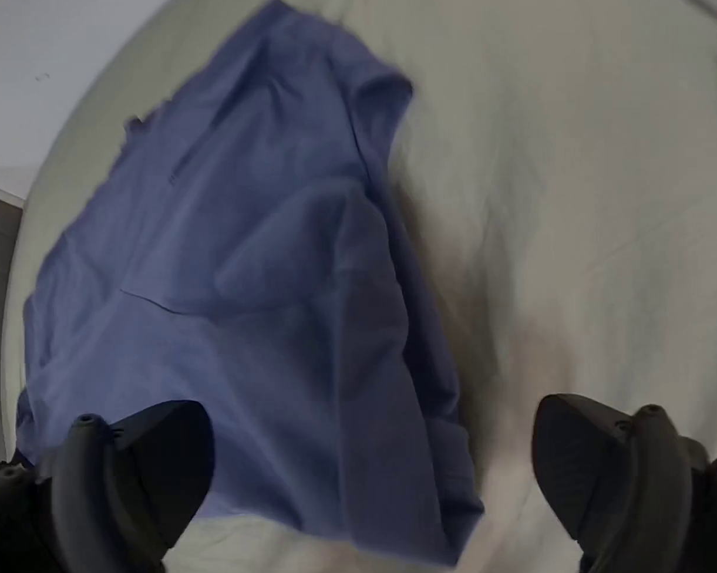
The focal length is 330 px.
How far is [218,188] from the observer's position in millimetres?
195

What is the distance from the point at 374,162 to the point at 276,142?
7.2 cm

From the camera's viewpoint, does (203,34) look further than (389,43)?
Yes

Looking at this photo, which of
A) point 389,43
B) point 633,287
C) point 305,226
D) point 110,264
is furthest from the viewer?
point 110,264

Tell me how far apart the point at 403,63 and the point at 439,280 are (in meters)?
0.13

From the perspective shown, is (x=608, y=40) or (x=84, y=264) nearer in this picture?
(x=608, y=40)

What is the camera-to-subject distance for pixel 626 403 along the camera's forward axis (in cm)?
9.5

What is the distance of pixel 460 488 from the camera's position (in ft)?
0.34

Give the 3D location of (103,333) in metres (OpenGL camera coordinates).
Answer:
(-0.228, -0.048, -0.243)

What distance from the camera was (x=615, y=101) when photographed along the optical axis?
0.11 meters

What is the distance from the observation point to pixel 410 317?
130mm

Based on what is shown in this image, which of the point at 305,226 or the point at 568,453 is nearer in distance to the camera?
the point at 568,453

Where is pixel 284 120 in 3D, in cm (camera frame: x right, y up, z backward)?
(-4.8, 10.3, -19.0)

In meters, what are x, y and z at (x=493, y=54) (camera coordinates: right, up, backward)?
(0.074, 0.125, -0.142)

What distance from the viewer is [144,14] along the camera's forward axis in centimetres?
56.8

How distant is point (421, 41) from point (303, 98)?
0.08 metres

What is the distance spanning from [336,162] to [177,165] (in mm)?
151

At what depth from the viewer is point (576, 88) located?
0.12 metres

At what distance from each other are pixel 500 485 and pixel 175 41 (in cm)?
59.1

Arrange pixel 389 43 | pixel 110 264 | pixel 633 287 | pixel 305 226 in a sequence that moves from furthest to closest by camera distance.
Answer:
pixel 110 264, pixel 389 43, pixel 305 226, pixel 633 287

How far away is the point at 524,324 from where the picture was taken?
0.12 m

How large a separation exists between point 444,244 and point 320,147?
90 millimetres

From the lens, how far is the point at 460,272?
5.23 inches
